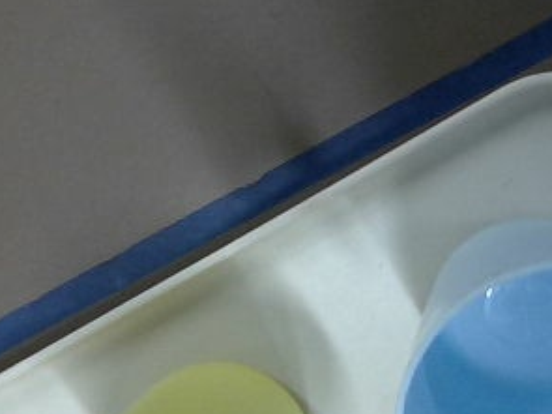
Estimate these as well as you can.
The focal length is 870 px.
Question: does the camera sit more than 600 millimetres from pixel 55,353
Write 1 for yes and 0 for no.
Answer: 0

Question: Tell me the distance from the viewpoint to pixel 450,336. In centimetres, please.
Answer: roughly 26.0 centimetres

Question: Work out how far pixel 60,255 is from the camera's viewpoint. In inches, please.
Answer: roughly 10.9 inches

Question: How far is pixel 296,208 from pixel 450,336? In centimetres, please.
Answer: roughly 6.1 centimetres

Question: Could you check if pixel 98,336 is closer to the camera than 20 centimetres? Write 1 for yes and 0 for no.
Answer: 0

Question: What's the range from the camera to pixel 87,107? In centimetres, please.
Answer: roughly 26.5 centimetres

